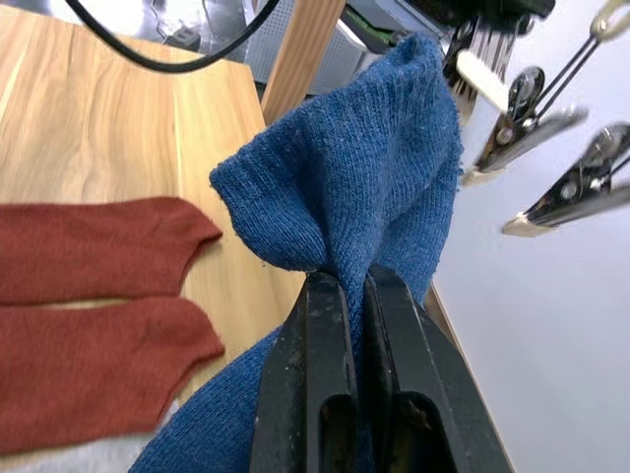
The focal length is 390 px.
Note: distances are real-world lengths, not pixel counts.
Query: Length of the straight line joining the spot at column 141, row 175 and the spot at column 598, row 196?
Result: 32 cm
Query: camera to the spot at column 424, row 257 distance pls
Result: 12 cm
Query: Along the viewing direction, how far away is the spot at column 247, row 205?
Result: 10 cm
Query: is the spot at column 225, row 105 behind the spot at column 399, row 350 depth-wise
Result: Yes
